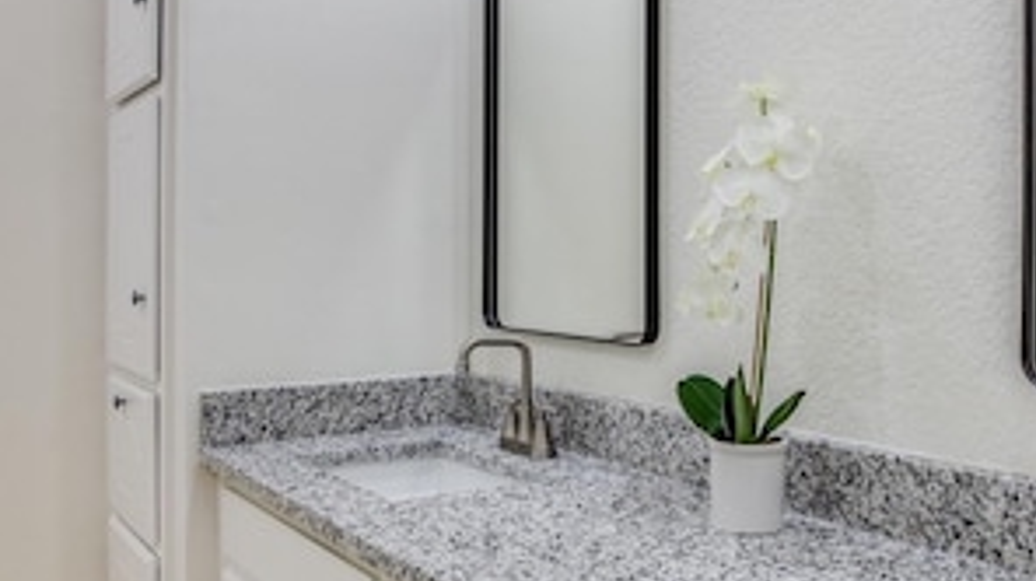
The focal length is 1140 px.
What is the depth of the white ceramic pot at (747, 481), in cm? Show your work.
Edges: (747, 444), (747, 535)
Real size ≈ 11.8 cm
Size in the image = 535 − 444 = 91 px
Depth = focal length × real size / size in the image = 1140 × 11.8 / 91 = 147.8 cm
